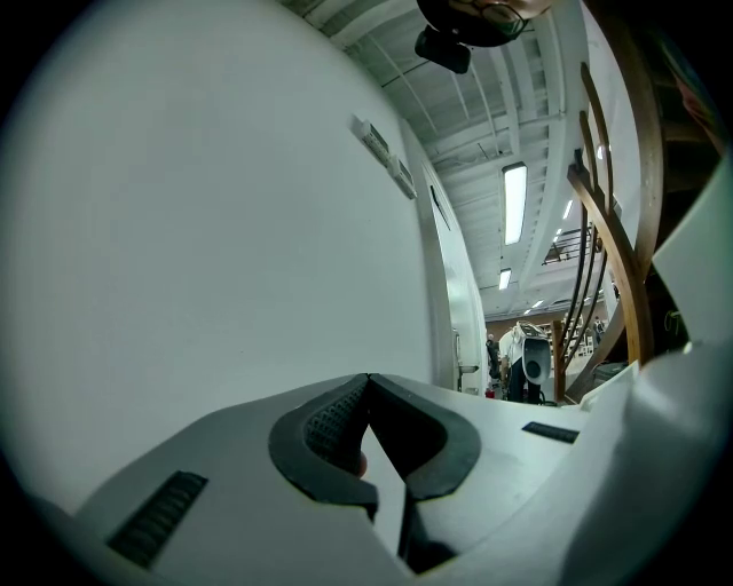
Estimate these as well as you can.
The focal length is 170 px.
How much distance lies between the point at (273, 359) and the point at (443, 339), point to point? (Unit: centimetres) 35.6 cm
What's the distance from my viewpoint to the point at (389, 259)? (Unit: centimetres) 25.1 cm
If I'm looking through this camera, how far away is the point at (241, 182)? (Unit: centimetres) 9.3 cm
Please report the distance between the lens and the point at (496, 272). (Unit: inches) 139.1 in
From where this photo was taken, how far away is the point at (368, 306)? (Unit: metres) 0.187 m
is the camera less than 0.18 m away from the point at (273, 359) Yes
